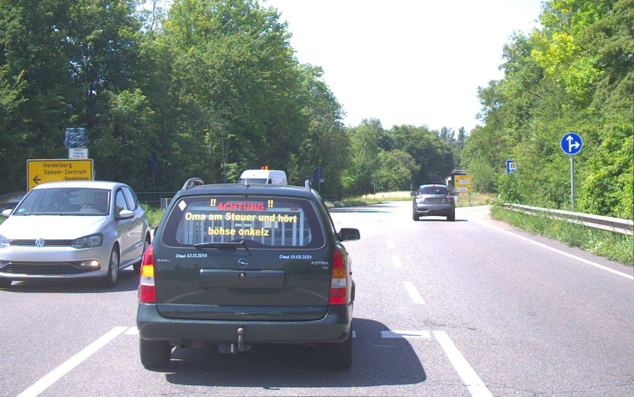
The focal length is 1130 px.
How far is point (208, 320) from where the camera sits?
317 inches

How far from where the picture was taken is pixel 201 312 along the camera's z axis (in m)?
8.03

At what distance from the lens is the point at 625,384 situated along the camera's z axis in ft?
28.3

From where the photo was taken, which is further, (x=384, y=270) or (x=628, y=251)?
(x=628, y=251)

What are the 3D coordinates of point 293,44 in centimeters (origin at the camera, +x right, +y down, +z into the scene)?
(-154, -1047, 7965)

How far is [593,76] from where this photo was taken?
135 ft

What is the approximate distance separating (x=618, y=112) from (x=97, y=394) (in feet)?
104

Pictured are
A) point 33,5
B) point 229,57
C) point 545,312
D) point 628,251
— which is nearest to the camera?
point 545,312

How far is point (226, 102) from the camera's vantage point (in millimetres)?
76179

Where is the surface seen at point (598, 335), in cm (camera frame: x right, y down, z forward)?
(279, 137, 1112)

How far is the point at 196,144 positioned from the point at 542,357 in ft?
200

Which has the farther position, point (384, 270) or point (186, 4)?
point (186, 4)

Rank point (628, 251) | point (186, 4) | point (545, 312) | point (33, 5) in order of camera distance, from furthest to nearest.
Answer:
point (186, 4), point (33, 5), point (628, 251), point (545, 312)

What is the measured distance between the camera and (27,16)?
5319 centimetres

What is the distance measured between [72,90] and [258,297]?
51004mm

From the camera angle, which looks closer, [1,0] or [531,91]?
[1,0]

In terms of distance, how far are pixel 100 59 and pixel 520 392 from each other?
58410 millimetres

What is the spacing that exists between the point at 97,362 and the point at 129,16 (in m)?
57.9

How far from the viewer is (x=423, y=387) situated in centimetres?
828

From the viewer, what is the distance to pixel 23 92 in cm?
5074

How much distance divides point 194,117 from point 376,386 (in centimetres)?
6324

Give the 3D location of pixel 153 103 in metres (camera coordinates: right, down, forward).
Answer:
(-9.14, -5.09, 63.97)

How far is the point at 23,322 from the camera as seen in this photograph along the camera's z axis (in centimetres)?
1166
